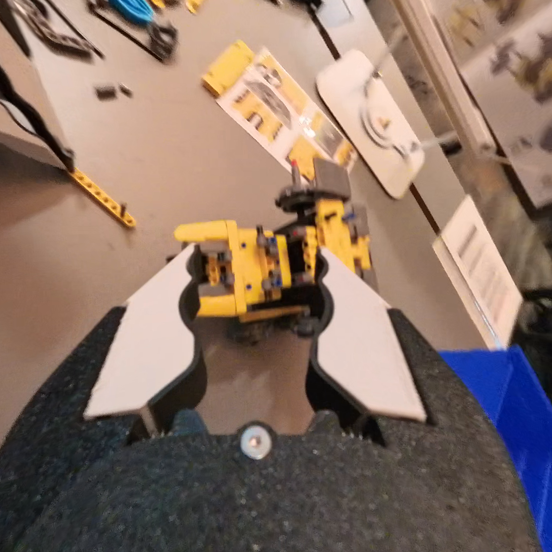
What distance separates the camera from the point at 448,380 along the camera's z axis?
0.07 meters

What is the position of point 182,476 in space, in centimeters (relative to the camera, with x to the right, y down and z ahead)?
(-1.7, 3.6, 4.7)

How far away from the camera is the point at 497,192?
8.755 feet

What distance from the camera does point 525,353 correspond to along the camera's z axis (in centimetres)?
187.5

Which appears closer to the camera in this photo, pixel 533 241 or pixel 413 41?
pixel 413 41

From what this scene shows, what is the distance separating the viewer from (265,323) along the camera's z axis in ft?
0.79

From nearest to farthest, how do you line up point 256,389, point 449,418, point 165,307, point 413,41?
point 449,418 < point 165,307 < point 256,389 < point 413,41

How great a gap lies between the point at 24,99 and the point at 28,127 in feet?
0.17

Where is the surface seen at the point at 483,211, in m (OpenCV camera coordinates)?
(1.786, -0.554, 2.411)

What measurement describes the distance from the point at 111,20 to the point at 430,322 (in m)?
0.56

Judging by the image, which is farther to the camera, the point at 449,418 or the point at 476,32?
the point at 476,32

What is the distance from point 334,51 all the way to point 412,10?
7.32 inches

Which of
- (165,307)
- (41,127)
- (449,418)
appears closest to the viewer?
(449,418)

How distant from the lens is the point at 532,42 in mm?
259

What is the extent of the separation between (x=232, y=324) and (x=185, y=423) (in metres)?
0.21

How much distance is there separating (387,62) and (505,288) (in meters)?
0.53

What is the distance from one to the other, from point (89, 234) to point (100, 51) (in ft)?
0.56

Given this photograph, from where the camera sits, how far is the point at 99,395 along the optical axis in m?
0.06

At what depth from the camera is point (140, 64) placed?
0.25 m

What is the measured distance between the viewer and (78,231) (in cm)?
20.6

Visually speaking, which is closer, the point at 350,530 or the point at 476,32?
the point at 350,530

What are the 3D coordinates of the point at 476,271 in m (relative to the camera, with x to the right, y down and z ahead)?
(0.397, -0.008, 0.558)

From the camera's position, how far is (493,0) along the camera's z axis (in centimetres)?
25.8
